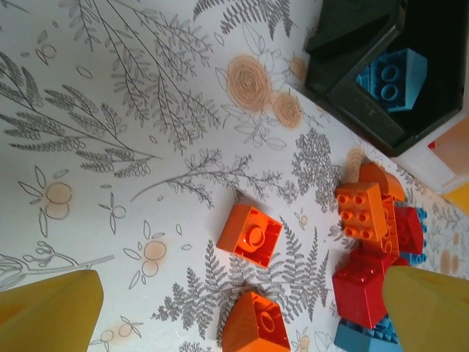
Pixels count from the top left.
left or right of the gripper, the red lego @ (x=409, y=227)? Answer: right
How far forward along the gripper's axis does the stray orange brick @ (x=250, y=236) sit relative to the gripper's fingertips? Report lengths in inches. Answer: about 3.1 in
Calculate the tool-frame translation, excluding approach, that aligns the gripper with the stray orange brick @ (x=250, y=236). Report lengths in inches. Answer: right 0.2 in / down 1.6 in
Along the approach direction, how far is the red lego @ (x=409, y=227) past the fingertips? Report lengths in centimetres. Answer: about 16.6 cm
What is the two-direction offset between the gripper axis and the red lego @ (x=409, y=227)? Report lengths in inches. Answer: right 6.7 in / down 3.9 in
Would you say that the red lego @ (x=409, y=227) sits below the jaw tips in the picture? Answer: no
